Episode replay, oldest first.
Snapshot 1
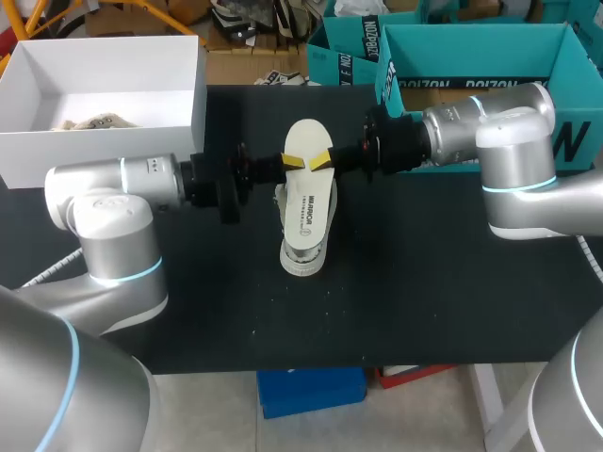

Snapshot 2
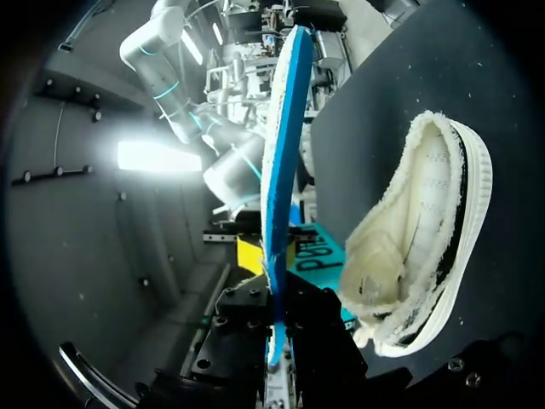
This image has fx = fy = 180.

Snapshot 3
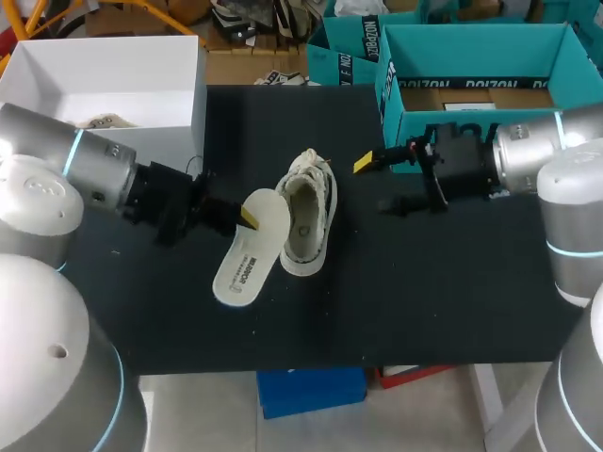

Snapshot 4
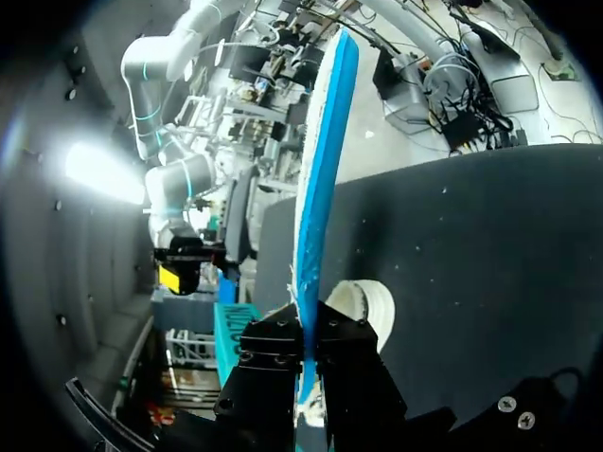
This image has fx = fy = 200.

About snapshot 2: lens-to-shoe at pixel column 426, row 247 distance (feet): 0.5
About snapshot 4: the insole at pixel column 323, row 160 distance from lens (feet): 0.2
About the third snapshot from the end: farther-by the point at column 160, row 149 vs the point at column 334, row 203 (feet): 5.0
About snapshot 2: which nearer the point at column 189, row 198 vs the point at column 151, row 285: point at column 151, row 285
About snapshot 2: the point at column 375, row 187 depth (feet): 0.8
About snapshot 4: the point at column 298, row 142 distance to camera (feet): 7.3
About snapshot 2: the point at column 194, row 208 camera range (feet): 13.9
